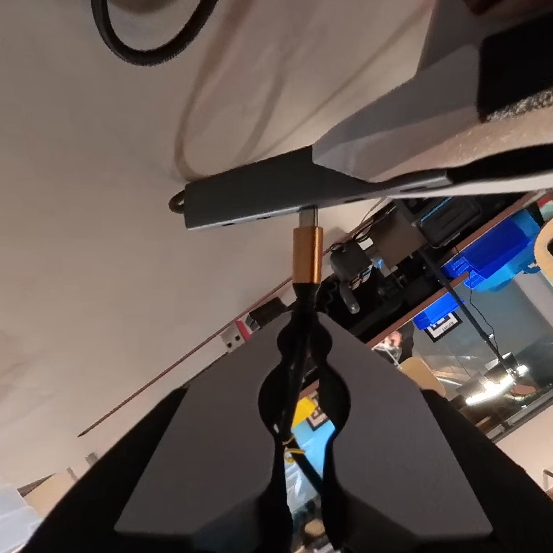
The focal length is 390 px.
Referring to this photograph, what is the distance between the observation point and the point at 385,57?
0.265 m

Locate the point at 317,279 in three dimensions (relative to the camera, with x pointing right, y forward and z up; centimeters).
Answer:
(1.6, 14.4, -0.3)

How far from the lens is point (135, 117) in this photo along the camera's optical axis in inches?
7.33

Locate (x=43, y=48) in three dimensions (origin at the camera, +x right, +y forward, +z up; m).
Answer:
(-0.071, 0.144, 0.067)

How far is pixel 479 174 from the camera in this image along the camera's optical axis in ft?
0.383

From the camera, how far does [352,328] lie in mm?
1788

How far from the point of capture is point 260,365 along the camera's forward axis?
4.02 inches

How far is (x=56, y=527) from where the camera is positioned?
62 millimetres

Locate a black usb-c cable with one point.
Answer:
(302,338)

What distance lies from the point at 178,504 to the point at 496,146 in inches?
4.06

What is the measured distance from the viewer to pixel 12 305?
23.3 cm

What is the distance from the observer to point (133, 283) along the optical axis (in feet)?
0.982

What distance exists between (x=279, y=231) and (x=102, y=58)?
0.810 ft
